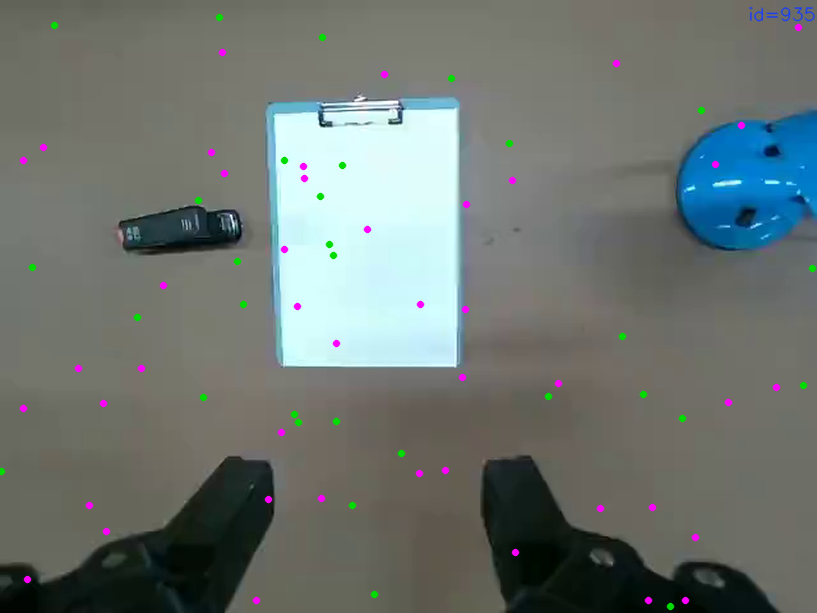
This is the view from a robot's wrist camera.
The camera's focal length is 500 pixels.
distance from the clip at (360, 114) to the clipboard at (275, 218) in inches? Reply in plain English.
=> Roughly 6.1 in in a straight line.
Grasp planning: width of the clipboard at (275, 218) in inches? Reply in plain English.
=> Looks like 8.8 in.
